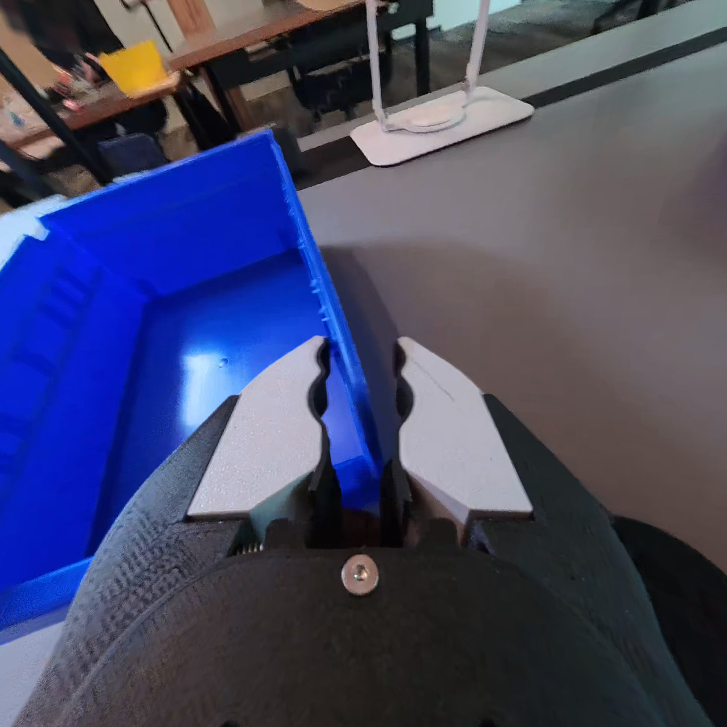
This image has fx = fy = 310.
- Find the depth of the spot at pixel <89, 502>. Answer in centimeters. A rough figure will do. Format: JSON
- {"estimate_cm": 20}
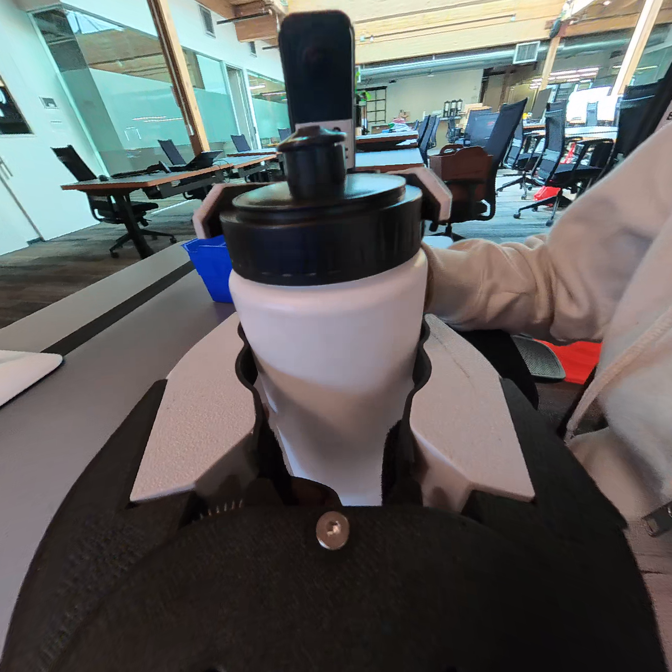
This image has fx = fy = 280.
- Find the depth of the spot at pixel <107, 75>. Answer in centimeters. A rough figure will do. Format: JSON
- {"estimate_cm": 399}
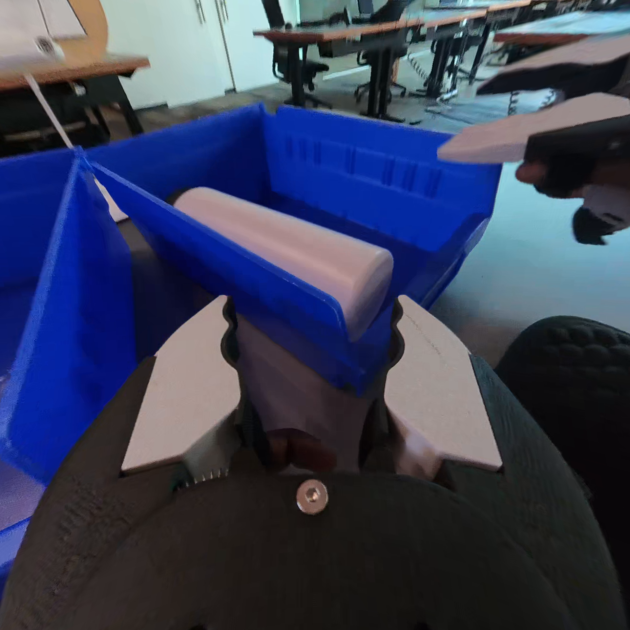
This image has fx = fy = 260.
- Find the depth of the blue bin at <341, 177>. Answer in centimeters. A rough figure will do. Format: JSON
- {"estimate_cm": 30}
